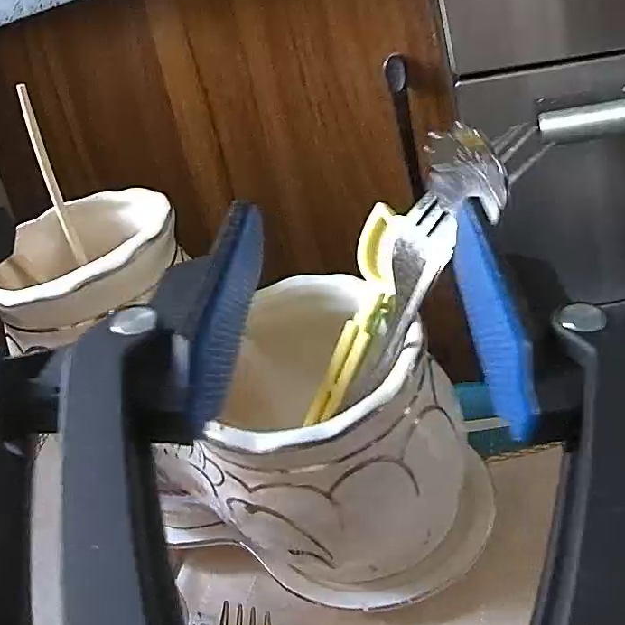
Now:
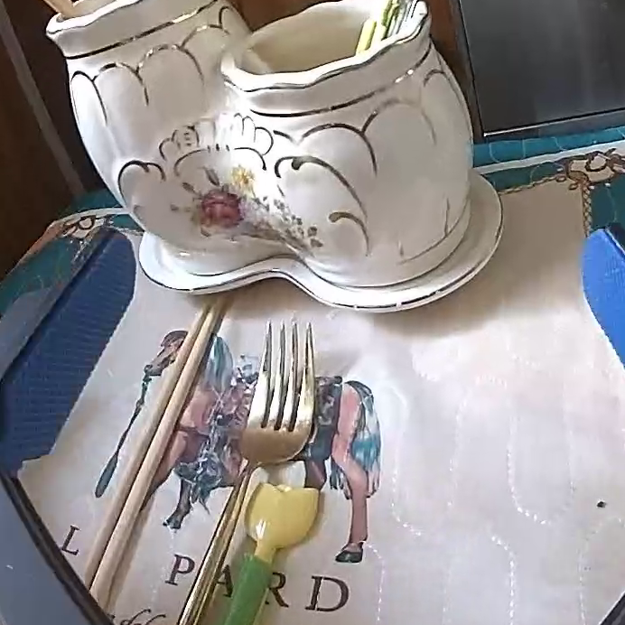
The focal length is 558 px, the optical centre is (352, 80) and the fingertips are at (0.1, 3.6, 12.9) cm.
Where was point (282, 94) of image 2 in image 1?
[235, 453]
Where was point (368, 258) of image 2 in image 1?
[335, 570]
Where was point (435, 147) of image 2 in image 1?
[418, 495]
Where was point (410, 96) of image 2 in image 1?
[390, 454]
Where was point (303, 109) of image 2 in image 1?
[260, 467]
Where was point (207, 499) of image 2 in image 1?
out of view
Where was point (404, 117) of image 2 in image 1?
[381, 475]
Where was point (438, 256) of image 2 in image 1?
[415, 562]
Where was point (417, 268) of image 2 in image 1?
[390, 571]
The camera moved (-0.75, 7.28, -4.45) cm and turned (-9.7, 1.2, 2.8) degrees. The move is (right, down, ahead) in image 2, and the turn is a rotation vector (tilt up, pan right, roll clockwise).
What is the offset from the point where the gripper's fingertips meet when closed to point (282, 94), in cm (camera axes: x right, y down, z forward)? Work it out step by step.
Match in image 1: (235, 453)
Lens distortion: too large to triangulate
Depth by eye ~ 17.9 cm
Right of the camera = (x - centre x) * depth / focal length = (282 - 352) * 17.9 / 558 = -2.2 cm
Down from the camera = (y - centre y) * depth / focal length = (94 - 80) * 17.9 / 558 = 0.4 cm
From the fingertips = (right, down, depth) - fingertips = (-2.2, 0.4, 17.9) - (0.1, 3.6, 12.9) = (-2.3, -3.2, 5.0) cm
Would closing now pinch that exact spot? no
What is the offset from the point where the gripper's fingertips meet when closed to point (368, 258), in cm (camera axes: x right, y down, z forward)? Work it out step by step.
Match in image 1: (335, 570)
Lens distortion: too large to triangulate
Depth by eye ~ 20.0 cm
Right of the camera ~ 0.6 cm
Down from the camera ~ 6.6 cm
From the fingertips = (right, down, depth) - fingertips = (0.6, 6.6, 20.0) - (0.1, 3.6, 12.9) = (0.5, 3.0, 7.1) cm
Would closing now pinch that exact spot? no
